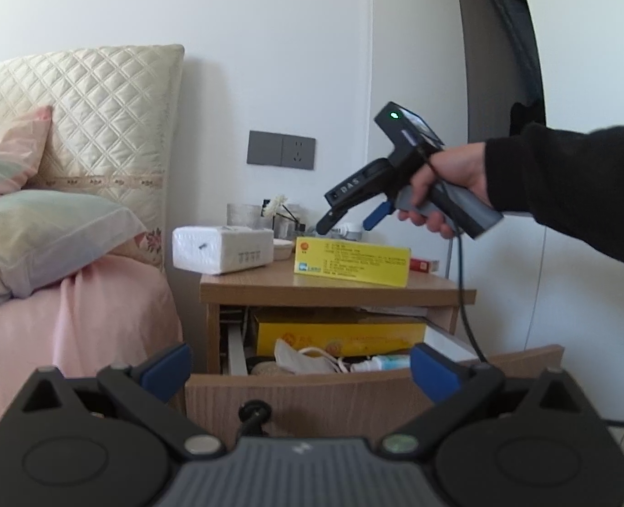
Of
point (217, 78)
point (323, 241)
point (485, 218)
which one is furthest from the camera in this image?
point (217, 78)

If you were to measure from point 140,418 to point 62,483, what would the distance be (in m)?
0.028

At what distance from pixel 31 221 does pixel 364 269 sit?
428 millimetres

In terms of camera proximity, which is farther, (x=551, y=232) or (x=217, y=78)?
(x=217, y=78)

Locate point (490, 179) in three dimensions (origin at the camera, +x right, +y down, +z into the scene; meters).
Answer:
(0.171, -0.073, 0.286)

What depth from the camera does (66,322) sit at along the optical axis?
0.756ft

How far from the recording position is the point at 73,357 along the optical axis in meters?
0.199

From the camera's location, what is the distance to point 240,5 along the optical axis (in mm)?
717

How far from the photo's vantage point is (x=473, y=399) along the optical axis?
2.86 inches

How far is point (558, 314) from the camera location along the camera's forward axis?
59.8cm

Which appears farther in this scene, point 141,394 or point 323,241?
point 323,241

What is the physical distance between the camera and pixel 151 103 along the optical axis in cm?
59.9

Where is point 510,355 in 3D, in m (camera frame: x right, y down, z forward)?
(0.198, 0.099, 0.281)

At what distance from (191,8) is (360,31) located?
1.580 feet

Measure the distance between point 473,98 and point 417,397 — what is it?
3.350ft

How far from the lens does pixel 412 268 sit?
61.4 cm

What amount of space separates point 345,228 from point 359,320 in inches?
15.09

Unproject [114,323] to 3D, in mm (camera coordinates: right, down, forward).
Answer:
(-210, 73, 307)

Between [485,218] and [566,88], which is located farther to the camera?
[566,88]

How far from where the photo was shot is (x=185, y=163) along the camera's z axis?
2.463ft

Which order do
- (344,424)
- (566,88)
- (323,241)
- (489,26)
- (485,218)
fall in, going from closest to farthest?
(344,424) < (485,218) < (323,241) < (566,88) < (489,26)

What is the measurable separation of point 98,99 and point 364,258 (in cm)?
62.5

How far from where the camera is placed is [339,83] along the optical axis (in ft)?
2.724
